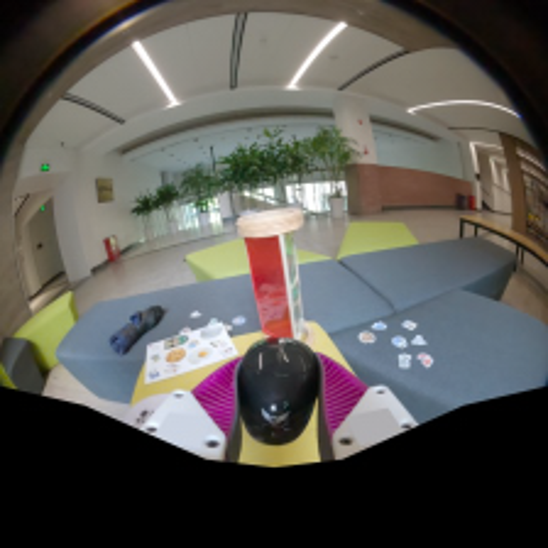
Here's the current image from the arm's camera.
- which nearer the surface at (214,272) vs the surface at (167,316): The surface at (167,316)
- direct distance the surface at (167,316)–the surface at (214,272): 14.4 in
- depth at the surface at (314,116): 183.1 in
